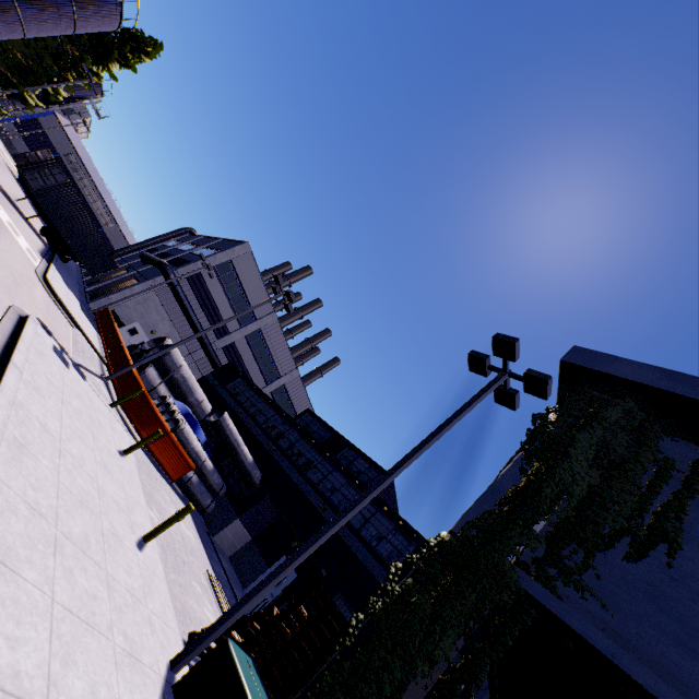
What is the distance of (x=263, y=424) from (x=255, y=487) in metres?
5.66

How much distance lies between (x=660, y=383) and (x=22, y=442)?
11.9 m

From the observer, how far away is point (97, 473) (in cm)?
795

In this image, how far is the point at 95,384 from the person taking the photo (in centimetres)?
1401

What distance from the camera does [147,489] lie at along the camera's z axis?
475 inches

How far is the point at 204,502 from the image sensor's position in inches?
768

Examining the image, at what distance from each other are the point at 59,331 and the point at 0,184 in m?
18.4

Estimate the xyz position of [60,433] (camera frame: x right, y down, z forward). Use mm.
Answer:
(-6031, 1744, 7297)

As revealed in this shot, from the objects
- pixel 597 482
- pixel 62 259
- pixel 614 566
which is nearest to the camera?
pixel 614 566

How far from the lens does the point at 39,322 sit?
35.4 feet

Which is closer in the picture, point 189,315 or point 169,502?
point 169,502

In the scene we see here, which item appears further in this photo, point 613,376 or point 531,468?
point 613,376

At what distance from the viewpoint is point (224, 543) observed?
63.1ft

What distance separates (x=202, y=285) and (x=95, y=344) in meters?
16.4

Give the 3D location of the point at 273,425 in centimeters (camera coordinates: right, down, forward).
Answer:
(-555, 555, 2555)

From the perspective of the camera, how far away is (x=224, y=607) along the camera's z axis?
11820mm

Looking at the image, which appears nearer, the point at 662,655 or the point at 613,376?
the point at 662,655

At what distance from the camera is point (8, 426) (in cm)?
548

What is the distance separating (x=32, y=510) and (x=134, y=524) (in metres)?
4.06

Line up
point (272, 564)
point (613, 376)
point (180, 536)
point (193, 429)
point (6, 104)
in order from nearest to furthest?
point (613, 376), point (180, 536), point (272, 564), point (193, 429), point (6, 104)

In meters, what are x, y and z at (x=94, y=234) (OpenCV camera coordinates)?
(-20.97, -9.47, 28.73)

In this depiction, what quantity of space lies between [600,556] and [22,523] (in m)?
8.64

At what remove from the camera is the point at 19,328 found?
9219mm
